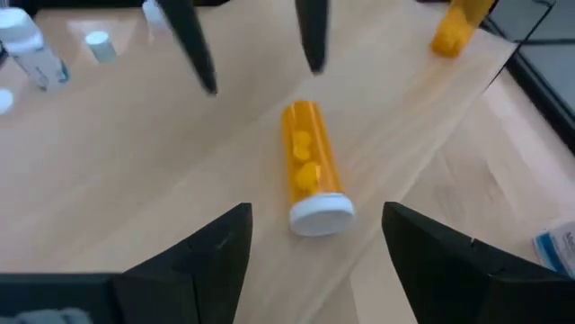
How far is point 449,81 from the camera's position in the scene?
0.625 ft

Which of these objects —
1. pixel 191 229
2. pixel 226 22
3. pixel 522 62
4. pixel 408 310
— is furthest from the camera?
pixel 522 62

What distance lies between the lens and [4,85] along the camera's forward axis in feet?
1.224

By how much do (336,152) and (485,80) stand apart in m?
0.123

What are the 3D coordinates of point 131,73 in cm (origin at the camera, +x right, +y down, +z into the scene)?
(-10.0, -5.7, 18.3)

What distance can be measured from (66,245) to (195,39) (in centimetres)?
10.3

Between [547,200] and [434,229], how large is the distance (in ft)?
1.095

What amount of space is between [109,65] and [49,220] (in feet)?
0.351

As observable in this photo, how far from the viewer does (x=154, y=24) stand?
15.43 inches

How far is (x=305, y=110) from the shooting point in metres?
0.144

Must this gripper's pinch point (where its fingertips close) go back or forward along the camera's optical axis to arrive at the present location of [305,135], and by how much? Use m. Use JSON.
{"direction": "forward", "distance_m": 0.026}

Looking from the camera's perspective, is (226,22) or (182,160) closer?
(182,160)

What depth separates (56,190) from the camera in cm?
13.7

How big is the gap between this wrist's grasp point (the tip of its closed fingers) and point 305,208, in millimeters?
6

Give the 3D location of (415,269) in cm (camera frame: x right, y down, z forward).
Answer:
(3.6, 3.0, 8.2)

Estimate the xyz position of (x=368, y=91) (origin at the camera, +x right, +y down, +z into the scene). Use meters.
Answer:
(0.051, -0.045, 0.183)

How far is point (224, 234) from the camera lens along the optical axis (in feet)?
0.252

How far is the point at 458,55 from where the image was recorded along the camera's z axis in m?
0.205

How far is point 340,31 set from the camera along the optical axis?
0.711 ft

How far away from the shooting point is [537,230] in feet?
0.953

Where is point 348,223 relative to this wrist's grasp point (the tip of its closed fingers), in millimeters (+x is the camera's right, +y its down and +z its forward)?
(15, 8, 17)

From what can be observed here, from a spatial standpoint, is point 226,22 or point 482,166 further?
point 482,166

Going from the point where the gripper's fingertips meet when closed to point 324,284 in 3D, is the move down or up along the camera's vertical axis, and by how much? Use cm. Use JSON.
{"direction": "down", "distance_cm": 3.1}

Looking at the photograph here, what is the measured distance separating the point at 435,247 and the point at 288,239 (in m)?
0.068

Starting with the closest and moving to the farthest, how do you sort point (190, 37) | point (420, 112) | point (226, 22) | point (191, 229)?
point (190, 37)
point (191, 229)
point (420, 112)
point (226, 22)

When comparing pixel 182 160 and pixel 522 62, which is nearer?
pixel 182 160

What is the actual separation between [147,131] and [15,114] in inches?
3.01
